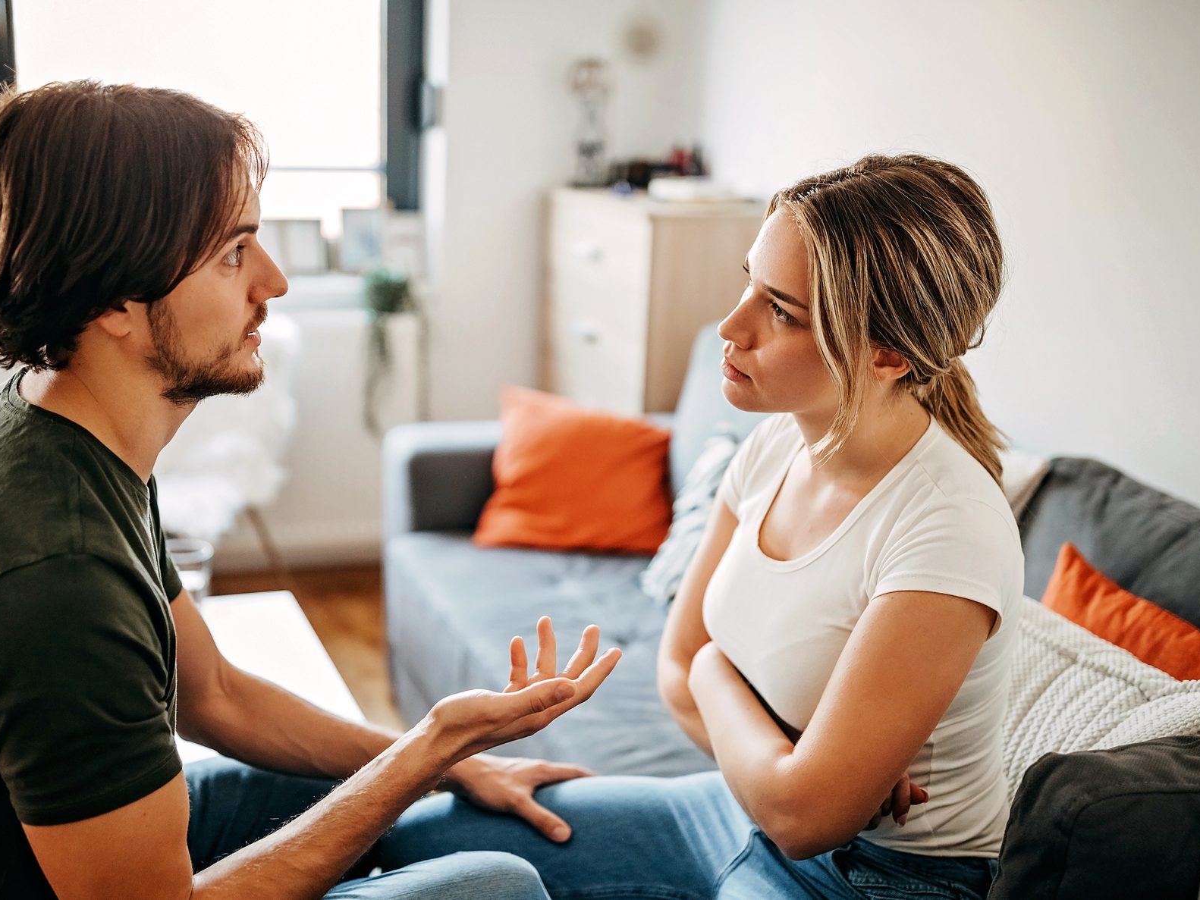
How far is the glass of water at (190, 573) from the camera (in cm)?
214.8
